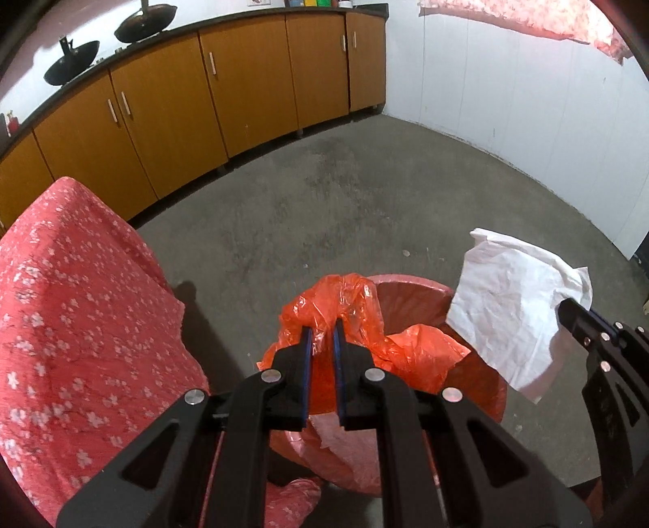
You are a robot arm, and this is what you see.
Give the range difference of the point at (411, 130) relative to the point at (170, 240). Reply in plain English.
In this image, the point at (411, 130) is behind the point at (170, 240) by roughly 47.5 centimeters.
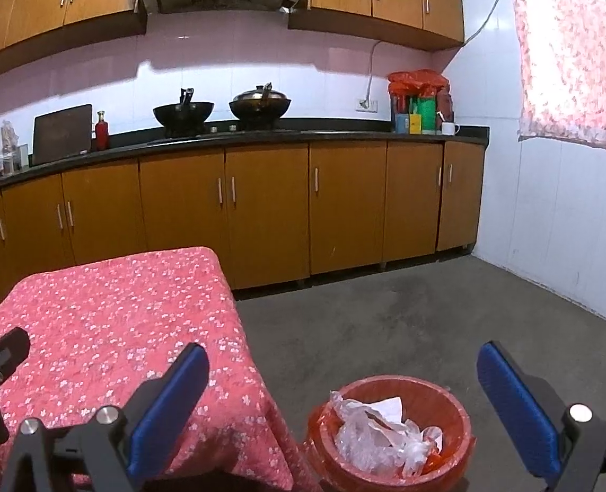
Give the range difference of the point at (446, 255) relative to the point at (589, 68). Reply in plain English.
In this image, the point at (446, 255) is behind the point at (589, 68) by roughly 107.9 centimeters.
